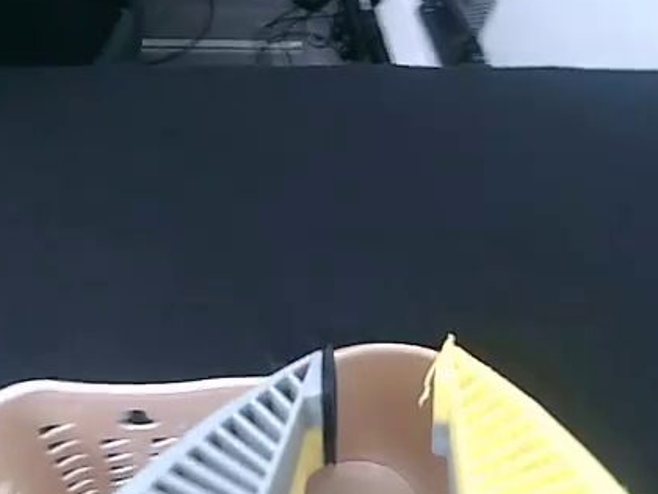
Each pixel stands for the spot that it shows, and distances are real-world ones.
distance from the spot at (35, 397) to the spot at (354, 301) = 24.1 centimeters
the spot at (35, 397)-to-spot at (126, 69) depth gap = 28.0 centimeters
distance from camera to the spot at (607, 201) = 50.6 centimeters
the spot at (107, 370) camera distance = 37.2 centimeters
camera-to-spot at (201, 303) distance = 40.3 centimeters
